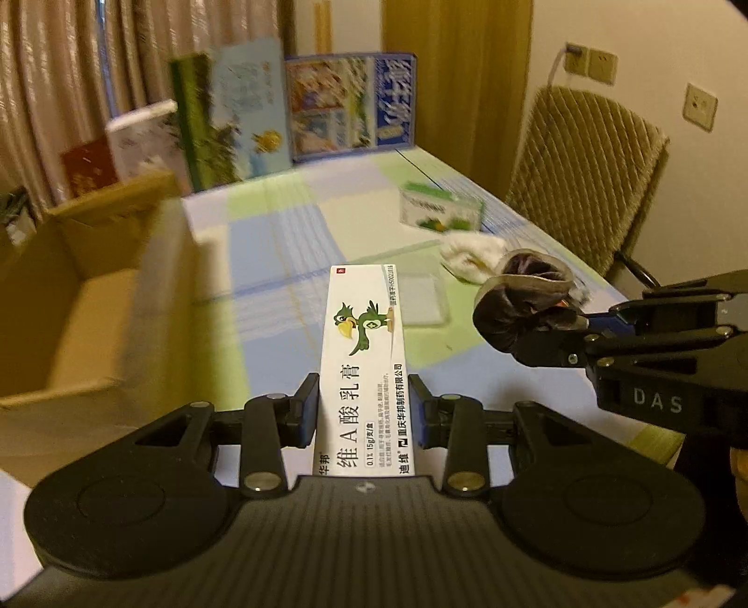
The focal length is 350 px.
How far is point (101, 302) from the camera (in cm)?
37.8
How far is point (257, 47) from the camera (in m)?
0.473
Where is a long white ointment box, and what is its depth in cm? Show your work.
Location: (363, 356)
Edges: (320, 370), (406, 370)
Size in the image = 406 − 320 = 86 px
Physical size ≈ 3.7 cm
Depth = focal length × physical size ÷ size in the image = 350 × 3.7 ÷ 86 = 15.1 cm
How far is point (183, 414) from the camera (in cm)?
8.4
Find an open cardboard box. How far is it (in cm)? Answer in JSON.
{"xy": [84, 300], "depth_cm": 38.0}
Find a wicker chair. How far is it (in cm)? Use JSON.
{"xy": [585, 173], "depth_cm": 74.7}
